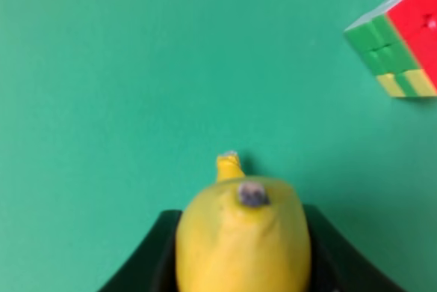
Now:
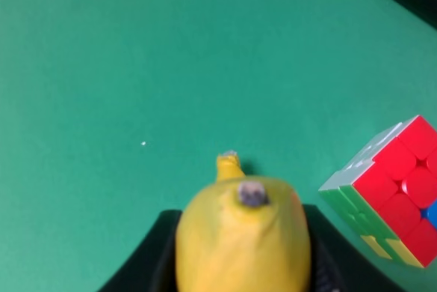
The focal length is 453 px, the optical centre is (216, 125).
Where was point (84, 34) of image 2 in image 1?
out of view
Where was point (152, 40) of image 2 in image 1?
out of view
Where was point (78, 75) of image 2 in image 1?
out of view
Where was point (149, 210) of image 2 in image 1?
[198, 38]
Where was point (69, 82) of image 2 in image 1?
out of view
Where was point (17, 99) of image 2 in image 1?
out of view
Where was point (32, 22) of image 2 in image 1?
out of view
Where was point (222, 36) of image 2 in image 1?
out of view
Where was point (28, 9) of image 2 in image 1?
out of view
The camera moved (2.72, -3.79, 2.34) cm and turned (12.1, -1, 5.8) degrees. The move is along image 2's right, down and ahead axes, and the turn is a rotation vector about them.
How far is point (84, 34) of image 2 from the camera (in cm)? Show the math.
Match in image 1: out of view, so can't triangulate
Depth by eye: about 27.8 cm
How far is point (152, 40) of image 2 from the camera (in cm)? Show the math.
Match in image 1: out of view, so can't triangulate
Depth by eye: about 27.5 cm
